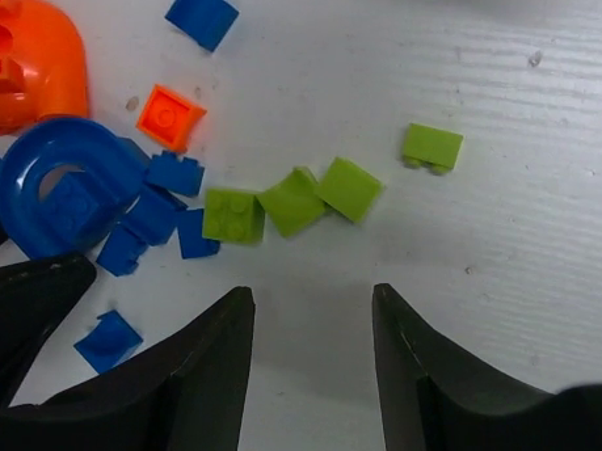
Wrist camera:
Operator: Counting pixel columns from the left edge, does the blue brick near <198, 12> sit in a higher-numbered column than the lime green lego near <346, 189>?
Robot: No.
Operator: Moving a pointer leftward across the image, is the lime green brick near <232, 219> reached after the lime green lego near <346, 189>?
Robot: Yes.
